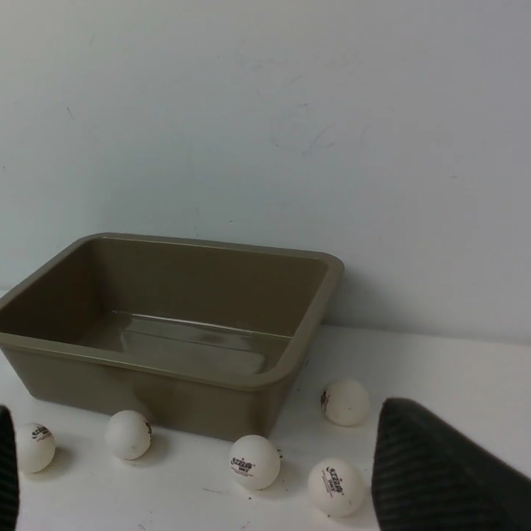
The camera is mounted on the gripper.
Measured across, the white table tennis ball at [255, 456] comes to 0.038 meters.
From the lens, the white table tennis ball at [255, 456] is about 0.506 meters away.
